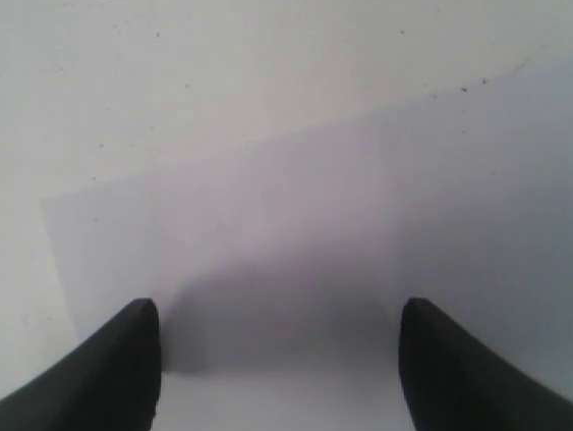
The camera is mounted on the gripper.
depth at the spot at [345, 174] ... 0.132 metres
the spot at [14, 321] camera range ... 0.126 metres
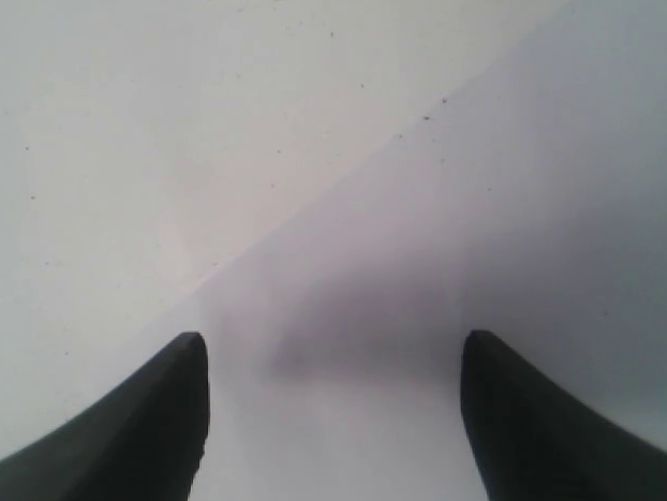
depth at the spot at [206, 32] ... 0.135 metres
the spot at [453, 68] camera range ... 0.128 metres
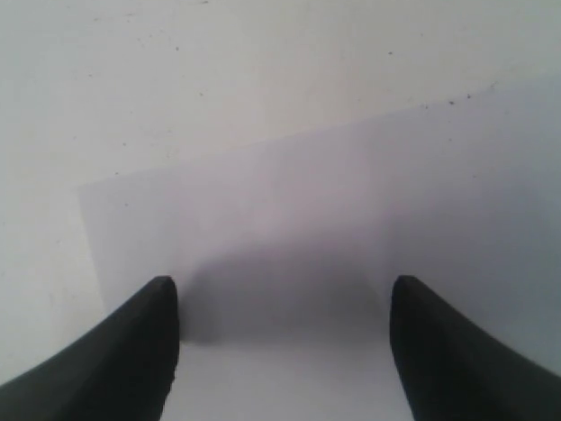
depth at the spot at [345, 277] ... 0.133 metres
the spot at [250, 381] camera range ... 0.131 metres
